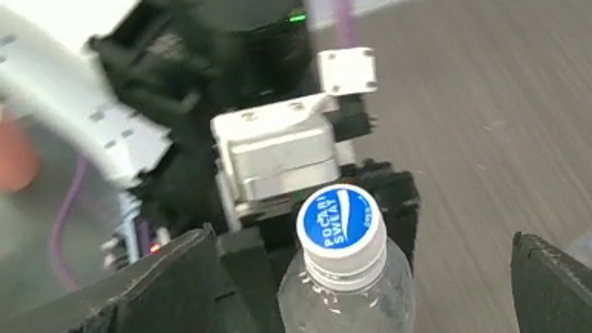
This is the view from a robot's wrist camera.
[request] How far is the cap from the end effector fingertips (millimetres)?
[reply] 54mm
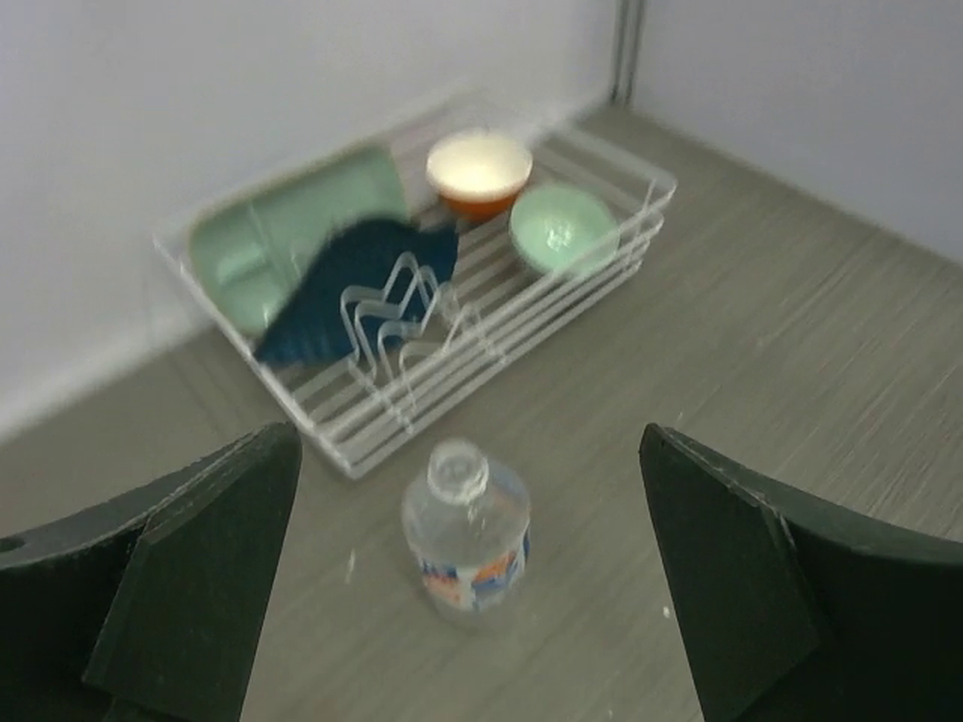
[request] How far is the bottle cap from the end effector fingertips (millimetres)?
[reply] 159mm
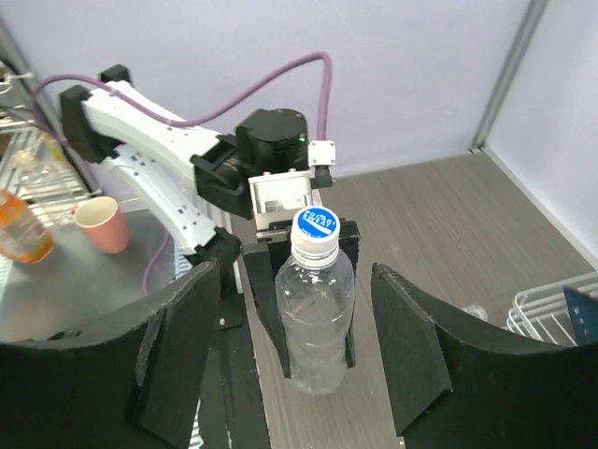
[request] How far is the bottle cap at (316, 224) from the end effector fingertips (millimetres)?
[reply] 73mm
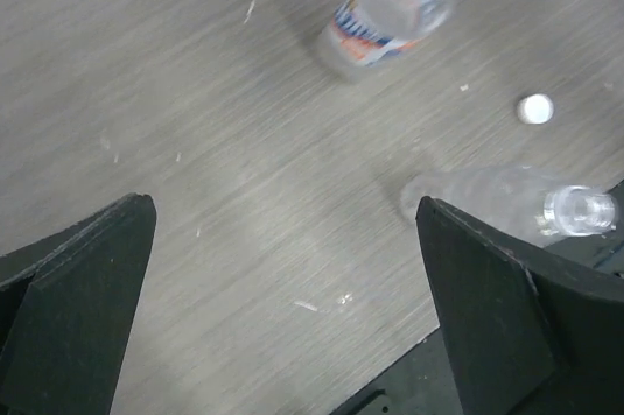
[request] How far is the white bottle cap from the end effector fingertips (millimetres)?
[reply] 437mm
